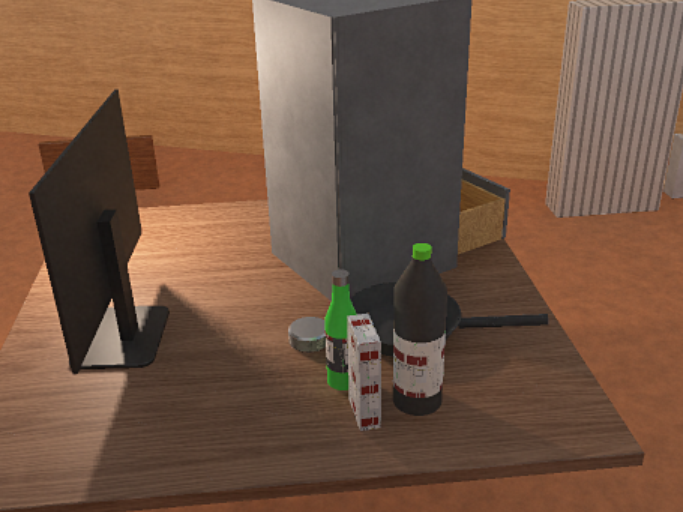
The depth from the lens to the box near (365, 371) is 1.25 m.
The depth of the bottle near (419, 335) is 1.26 m.
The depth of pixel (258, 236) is 1.97 m.
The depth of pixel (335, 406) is 1.36 m.
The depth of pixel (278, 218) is 1.80 m.
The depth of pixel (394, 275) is 1.70 m.
